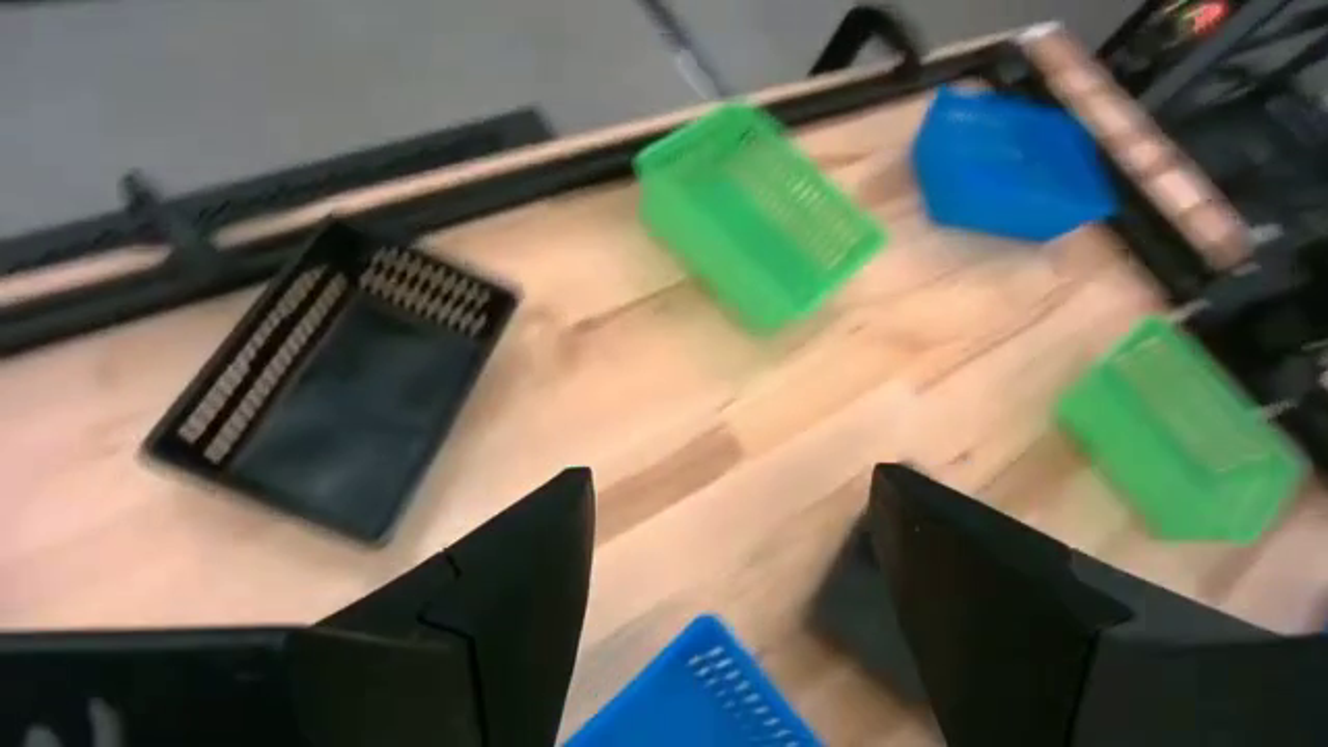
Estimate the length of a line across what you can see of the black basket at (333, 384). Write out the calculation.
True size ≈ 15.3 cm
Edge pixels: (262, 502), (401, 242)
Size in the image = sqrt((401 - 262)^2 + (502 - 242)^2) = 295 px
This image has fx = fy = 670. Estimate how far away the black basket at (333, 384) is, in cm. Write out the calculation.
Depth = focal length * true size / size in the image = 670 * 15.3 / 295 = 34.7 cm
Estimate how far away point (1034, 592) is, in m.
0.066
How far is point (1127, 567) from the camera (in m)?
0.481
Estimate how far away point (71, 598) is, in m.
0.302
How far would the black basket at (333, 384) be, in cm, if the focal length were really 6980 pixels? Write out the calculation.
Depth = focal length * true size / size in the image = 6980 * 15.3 / 295 = 362.0 cm
